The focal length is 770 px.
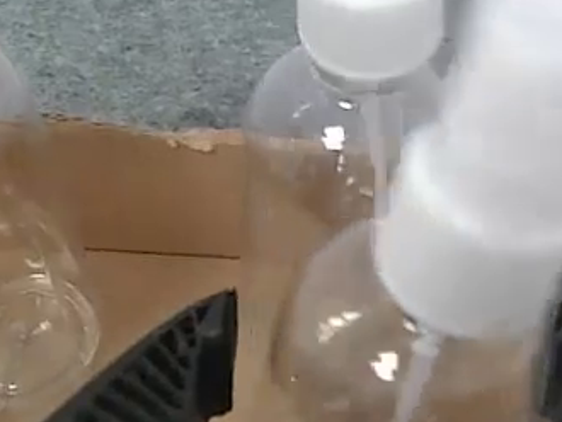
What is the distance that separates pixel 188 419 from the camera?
103 millimetres

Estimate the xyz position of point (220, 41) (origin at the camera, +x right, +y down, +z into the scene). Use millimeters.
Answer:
(-23, -65, 293)

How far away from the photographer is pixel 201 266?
23.0 centimetres

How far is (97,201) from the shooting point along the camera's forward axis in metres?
0.218

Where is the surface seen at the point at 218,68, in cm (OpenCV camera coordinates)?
(-2.3, -5.3, 28.4)

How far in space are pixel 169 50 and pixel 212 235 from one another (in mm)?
98

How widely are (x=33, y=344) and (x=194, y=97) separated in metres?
0.105

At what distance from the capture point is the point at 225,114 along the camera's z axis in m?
0.271

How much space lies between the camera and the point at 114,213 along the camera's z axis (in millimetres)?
222

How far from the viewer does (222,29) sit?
296mm

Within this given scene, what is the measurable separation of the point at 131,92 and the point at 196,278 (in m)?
0.085

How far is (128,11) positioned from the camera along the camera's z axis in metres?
0.304

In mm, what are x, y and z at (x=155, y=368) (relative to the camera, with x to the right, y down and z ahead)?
(-17, 22, 109)

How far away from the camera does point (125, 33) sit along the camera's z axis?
0.297m

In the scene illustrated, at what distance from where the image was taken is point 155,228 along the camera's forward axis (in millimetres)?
225

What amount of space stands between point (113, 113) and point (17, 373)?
9.9 centimetres
